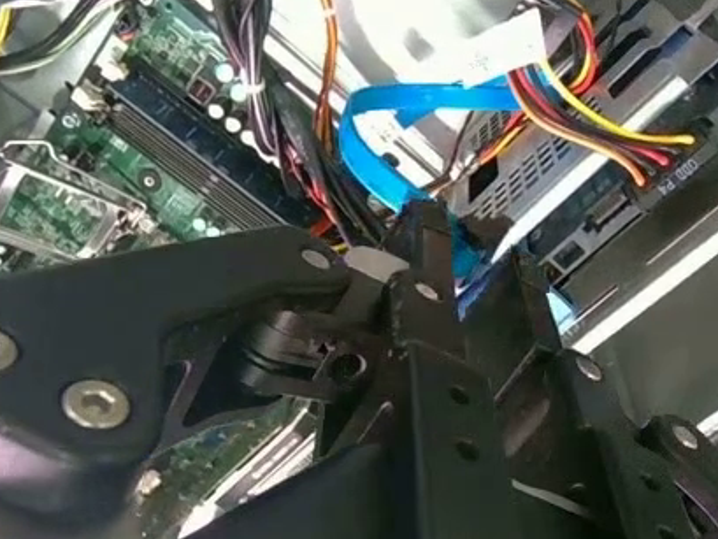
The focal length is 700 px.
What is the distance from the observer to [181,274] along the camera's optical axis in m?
0.094

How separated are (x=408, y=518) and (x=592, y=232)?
13.4 centimetres

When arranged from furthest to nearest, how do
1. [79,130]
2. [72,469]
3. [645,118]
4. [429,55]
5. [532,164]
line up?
[79,130] > [429,55] > [532,164] > [645,118] > [72,469]

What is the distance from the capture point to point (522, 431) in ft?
0.377

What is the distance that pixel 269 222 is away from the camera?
1.081 ft

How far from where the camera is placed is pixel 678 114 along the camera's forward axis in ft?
0.573

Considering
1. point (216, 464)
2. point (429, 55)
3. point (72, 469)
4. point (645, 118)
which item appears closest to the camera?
point (72, 469)

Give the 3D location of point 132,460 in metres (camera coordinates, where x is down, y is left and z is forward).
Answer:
(0.018, 0.021, 0.067)

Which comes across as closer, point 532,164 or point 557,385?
point 557,385

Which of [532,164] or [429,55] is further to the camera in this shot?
[429,55]

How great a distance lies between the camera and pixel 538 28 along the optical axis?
6.82 inches

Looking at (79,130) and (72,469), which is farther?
(79,130)

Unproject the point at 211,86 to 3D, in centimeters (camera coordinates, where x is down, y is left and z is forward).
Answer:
(-7.9, 6.4, 31.4)

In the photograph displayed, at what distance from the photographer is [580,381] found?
4.41 inches

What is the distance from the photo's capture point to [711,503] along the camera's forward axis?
9.8 cm

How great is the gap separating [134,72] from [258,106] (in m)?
0.092

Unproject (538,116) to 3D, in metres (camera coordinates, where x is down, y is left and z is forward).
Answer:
(-0.039, -0.046, 0.176)

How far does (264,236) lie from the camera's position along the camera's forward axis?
111mm

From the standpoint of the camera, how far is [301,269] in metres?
0.106

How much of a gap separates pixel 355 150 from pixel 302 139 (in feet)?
0.332

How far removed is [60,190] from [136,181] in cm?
4.1

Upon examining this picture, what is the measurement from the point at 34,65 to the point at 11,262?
0.108 m

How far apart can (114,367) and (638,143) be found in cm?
14.0
